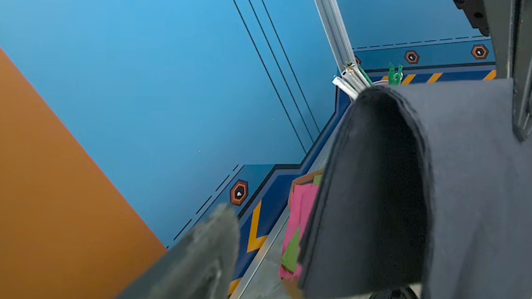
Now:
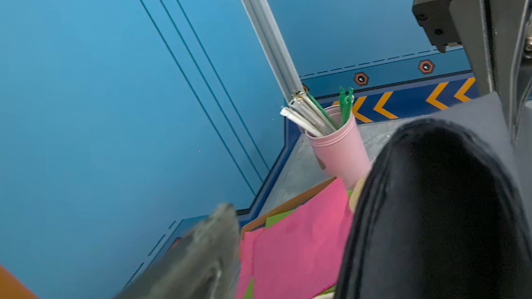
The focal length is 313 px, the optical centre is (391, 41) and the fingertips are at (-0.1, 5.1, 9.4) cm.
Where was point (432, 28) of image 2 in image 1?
[471, 11]
